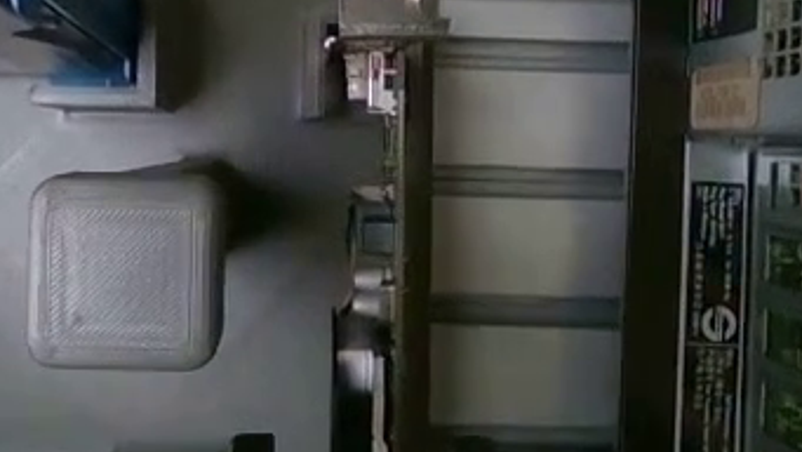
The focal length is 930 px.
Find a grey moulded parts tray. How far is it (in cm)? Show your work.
Location: (128, 243)
Endpoints: (124, 369), (130, 173)
Span in pixels = sqrt((130 - 124)^2 + (369 - 173)^2) = 196 px
True span ≈ 2.9 cm
Distance = focal length * true span / span in pixels = 930 * 2.9 / 196 = 13.8 cm
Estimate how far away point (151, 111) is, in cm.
26.8
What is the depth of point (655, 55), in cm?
26.9
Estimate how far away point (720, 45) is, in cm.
24.8
